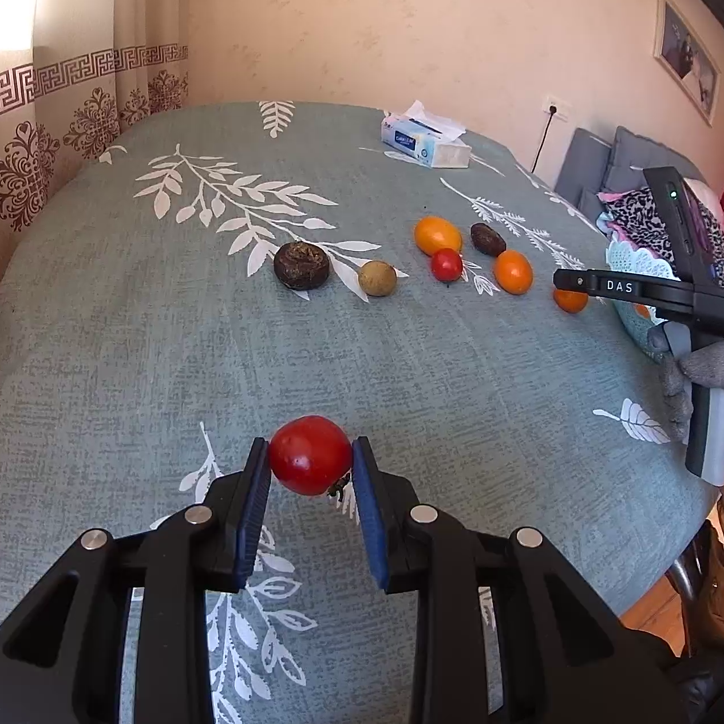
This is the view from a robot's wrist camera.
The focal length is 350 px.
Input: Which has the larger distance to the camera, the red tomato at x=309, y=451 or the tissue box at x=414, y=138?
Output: the tissue box
